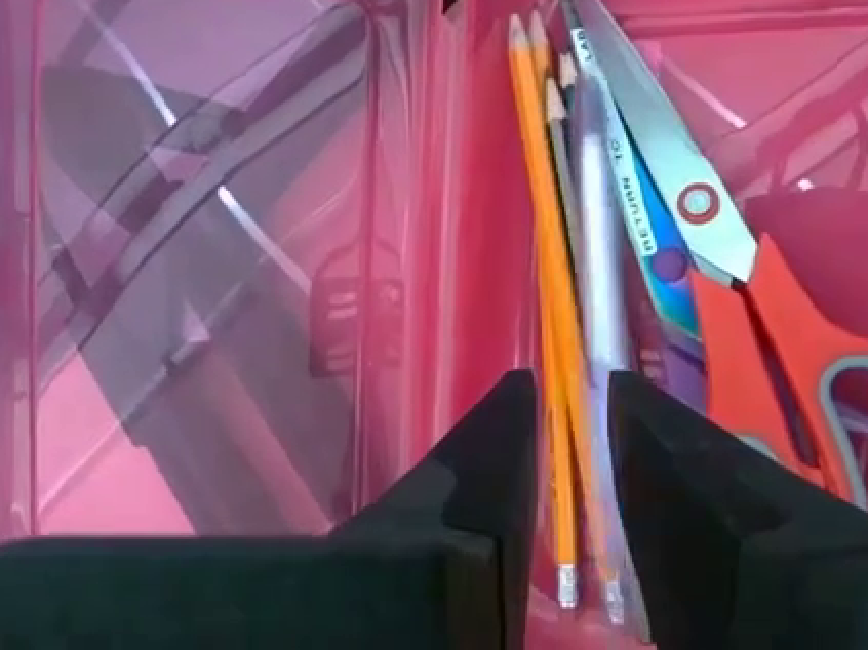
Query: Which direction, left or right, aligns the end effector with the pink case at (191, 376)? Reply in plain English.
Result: My answer: left.
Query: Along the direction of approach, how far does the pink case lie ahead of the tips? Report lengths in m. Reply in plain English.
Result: Around 0.107 metres forward.
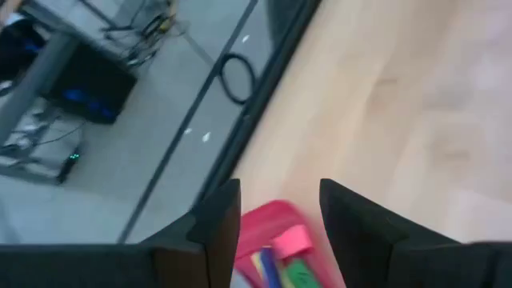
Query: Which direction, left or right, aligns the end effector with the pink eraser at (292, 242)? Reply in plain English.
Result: My answer: right.
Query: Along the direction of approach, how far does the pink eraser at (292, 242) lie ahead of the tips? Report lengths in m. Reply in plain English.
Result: Around 0.089 metres forward.
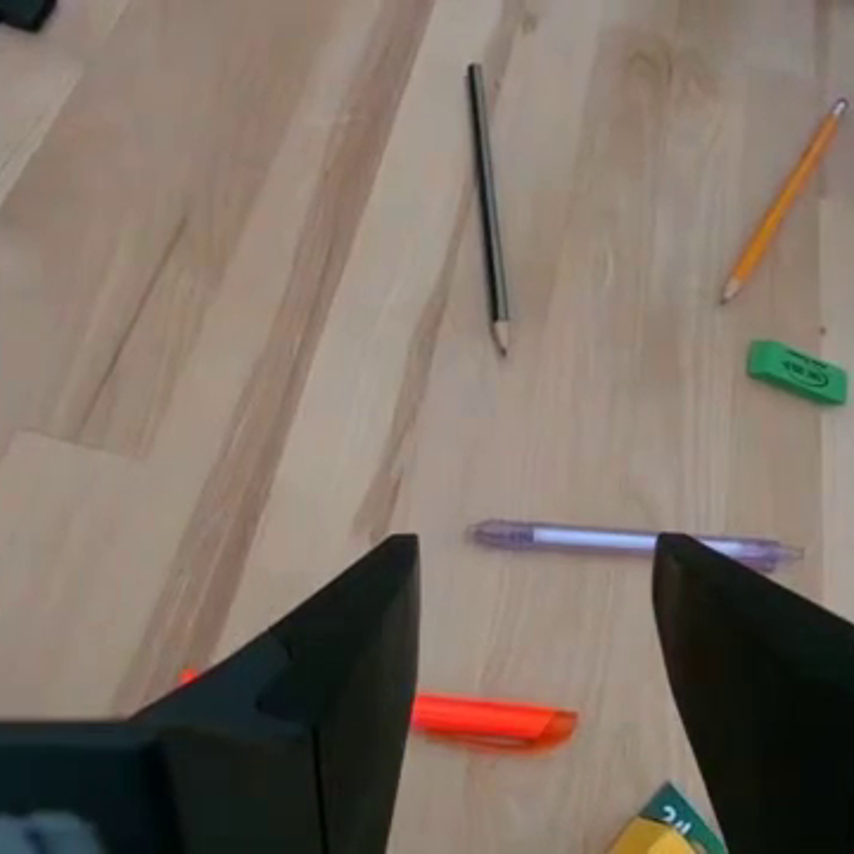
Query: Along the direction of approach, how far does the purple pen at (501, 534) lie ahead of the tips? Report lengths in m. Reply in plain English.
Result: Around 0.169 metres forward.
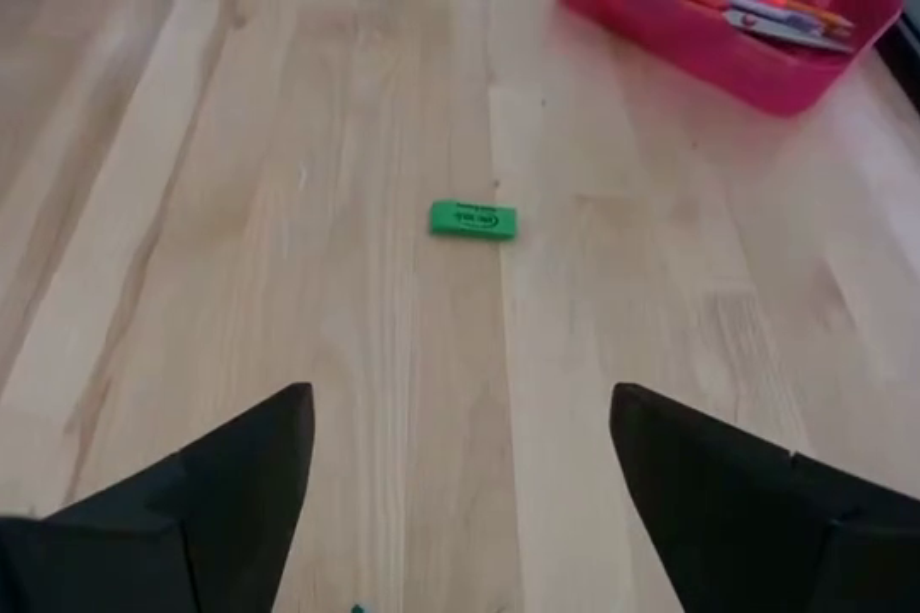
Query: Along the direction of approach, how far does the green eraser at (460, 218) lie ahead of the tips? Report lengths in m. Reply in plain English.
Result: Around 0.209 metres forward.
